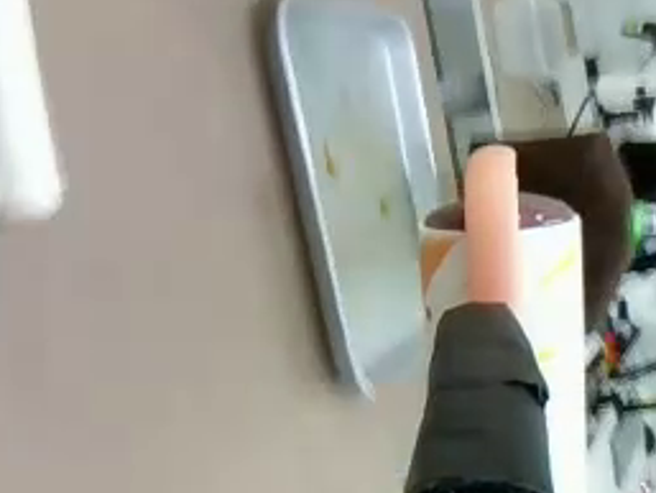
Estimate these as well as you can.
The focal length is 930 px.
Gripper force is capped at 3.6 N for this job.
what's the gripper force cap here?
The gripper force is capped at 3.6 N.

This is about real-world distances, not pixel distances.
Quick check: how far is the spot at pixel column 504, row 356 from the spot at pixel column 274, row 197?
61.6 cm

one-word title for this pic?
Workbench

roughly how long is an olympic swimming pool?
50 metres

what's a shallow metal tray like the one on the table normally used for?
It's normally used for holding or carrying food or small items.

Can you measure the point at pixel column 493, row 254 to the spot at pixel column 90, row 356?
40.5 cm

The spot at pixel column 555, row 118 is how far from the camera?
247.3 cm

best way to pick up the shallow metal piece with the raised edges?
Grip the rim, keep it level

